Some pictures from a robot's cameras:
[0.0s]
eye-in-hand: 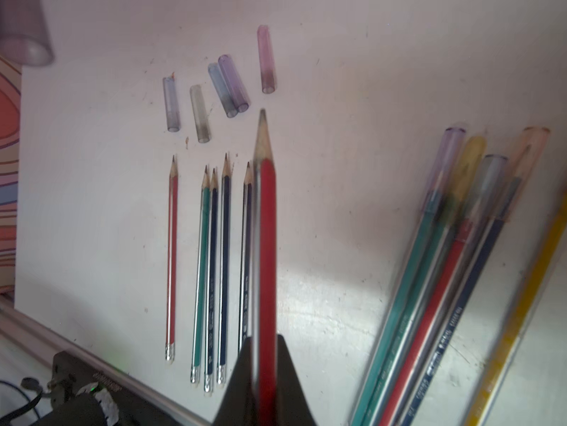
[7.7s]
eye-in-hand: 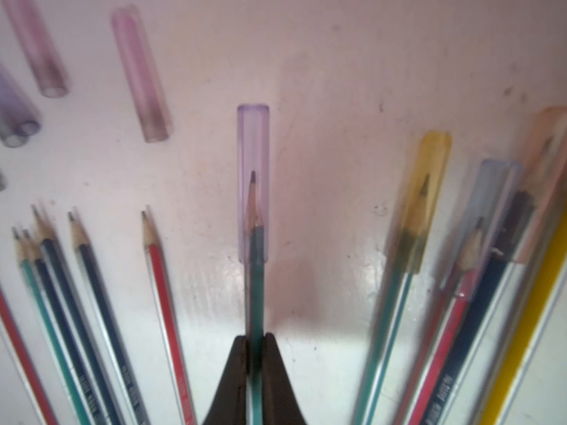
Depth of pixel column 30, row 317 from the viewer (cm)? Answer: 13cm.
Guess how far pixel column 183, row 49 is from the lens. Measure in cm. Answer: 9cm.
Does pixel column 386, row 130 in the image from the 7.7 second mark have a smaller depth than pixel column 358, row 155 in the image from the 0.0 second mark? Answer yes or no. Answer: Yes.
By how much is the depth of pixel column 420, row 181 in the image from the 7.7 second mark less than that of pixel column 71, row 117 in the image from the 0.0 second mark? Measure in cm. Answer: 19cm.
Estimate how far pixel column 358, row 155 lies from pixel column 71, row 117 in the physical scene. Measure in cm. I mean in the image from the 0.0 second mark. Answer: 35cm.
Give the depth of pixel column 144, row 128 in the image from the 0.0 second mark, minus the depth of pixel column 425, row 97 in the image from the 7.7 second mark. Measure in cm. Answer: 15cm.
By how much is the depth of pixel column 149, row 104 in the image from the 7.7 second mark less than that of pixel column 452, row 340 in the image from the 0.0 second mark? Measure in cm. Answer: 5cm.
